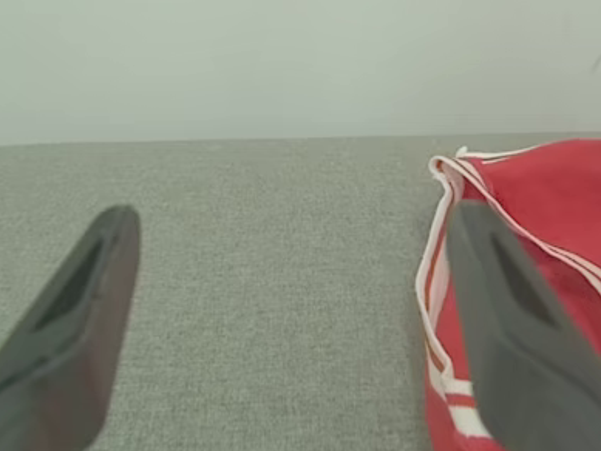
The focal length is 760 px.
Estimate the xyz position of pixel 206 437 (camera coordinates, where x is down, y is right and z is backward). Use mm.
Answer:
(73, -33, -260)

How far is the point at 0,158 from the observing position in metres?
0.496

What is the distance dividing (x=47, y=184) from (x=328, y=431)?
0.260 metres

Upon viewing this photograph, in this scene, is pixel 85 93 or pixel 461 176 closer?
pixel 461 176

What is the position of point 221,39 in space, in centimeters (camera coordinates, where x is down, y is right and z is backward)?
(-15.7, -6.7, -62.4)

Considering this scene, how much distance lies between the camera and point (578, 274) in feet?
1.005

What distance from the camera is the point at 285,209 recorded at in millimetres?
393

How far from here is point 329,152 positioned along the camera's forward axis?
45.8 cm

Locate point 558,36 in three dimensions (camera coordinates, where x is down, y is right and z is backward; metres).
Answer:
(-0.160, 0.217, -0.632)

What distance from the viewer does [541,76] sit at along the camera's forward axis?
648 mm

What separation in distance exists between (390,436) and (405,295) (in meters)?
0.077

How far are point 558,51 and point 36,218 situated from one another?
0.456m

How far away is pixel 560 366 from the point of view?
0.082 metres

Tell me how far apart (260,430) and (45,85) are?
0.468 metres

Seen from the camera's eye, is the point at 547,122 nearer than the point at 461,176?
No

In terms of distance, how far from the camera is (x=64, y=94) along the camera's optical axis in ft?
2.102

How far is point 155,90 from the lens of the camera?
641 millimetres

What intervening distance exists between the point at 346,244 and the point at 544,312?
0.265 m

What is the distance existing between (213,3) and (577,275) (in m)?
0.408

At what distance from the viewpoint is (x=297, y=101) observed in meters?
0.652
